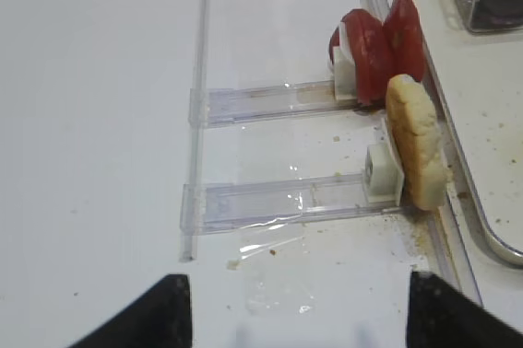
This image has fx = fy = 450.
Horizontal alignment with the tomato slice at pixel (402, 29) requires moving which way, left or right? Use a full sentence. To line up with the tomato slice at pixel (402, 29), the gripper must shift right.
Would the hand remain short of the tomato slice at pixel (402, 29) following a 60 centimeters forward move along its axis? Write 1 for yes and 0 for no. 0
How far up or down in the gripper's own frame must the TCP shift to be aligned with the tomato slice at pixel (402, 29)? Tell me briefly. You'd move 6.4 centimeters up.
